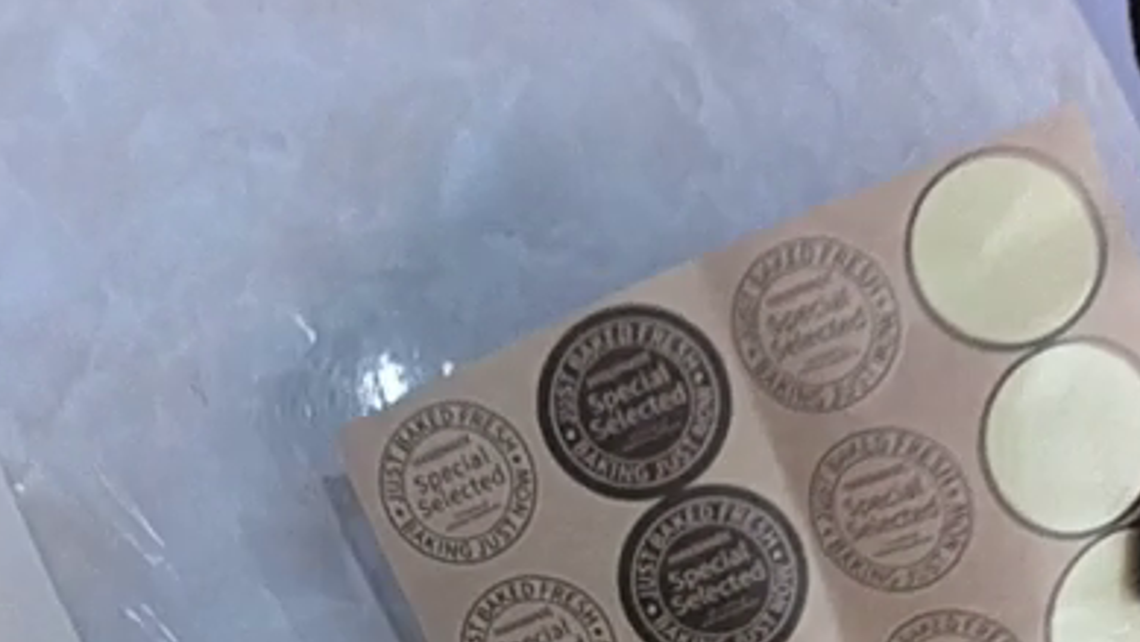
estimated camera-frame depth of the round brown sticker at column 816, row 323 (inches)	5.4
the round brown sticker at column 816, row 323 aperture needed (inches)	0.9
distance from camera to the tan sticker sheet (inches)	5.6
